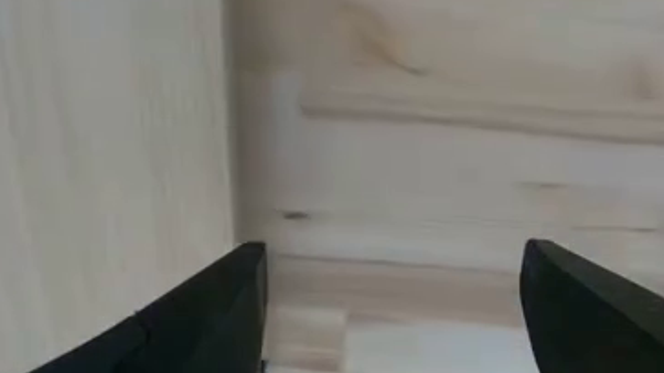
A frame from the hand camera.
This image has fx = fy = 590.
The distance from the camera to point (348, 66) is 0.257 meters.
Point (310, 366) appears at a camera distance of 0.345 meters.
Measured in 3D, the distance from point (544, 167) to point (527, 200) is 0.018 meters.
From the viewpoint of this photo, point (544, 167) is 0.275 meters away.
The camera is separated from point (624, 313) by 0.075 meters.
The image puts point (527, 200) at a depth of 0.284 meters.
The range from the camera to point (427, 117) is 0.266 meters.
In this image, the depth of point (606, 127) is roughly 0.263 meters.
